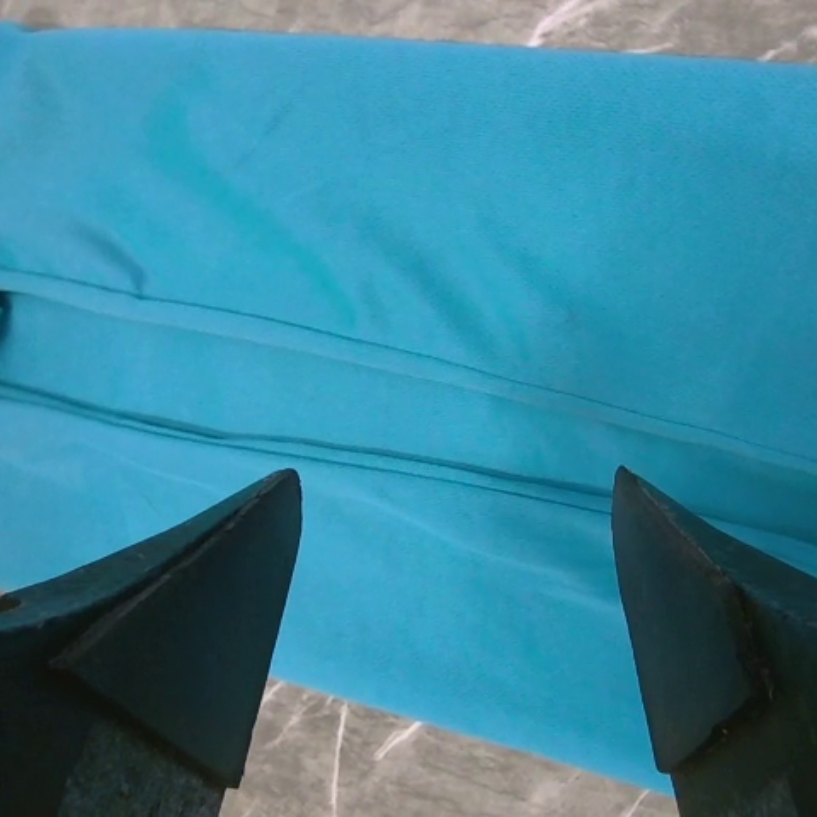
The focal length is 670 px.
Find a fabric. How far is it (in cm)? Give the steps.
Position in the image: (453, 281)
Endpoints: (435, 722), (473, 47)
Size in the image = sqrt((473 - 435)**2 + (722 - 47)**2) = 676 px
True size ~ 23.1 cm
Depth = focal length * true size / size in the image = 670 * 23.1 / 676 = 22.9 cm
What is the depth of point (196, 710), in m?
0.10
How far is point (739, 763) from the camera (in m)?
0.08
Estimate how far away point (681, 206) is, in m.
0.20
